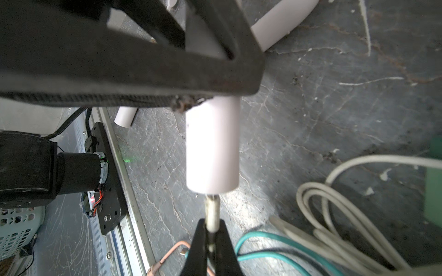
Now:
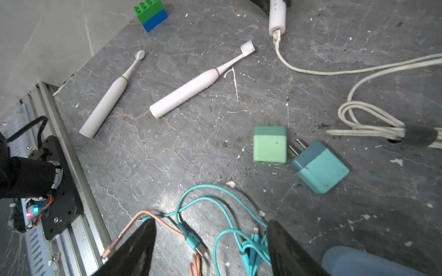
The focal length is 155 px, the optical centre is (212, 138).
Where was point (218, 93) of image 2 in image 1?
[315, 43]
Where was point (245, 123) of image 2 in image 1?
[396, 112]
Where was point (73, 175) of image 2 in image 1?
[117, 168]
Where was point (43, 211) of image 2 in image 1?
[97, 205]
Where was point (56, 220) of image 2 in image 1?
[106, 219]
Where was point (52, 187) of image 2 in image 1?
[100, 182]
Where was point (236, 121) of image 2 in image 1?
[364, 105]
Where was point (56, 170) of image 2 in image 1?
[101, 163]
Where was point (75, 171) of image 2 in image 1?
[119, 164]
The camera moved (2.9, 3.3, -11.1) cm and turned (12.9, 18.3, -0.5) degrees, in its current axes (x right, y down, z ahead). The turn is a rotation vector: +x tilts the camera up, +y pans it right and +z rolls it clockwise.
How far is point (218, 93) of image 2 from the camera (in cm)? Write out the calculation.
Same point in image 1: (315, 43)
Lens distortion: small, but non-square pixels can throw off triangulation
Depth ~ 27.5 cm
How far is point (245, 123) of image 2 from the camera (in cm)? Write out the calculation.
Same point in image 1: (396, 112)
Lens distortion: small
Without the rotation = (396, 112) rotated by (-12.9, -18.3, 0.5) degrees = (306, 150)
Disparity in x = 306 - 245 = 61 px
Pixels from centre = 306 - 212 = 94 px
Depth = (focal length * move right - pixels from centre * move ahead) / disparity = (155 * 2.9 - 94 * (-11.1)) / 61 = (449.5 - (-1043.4)) / 61 = 1492.9 / 61 = 24.5 cm
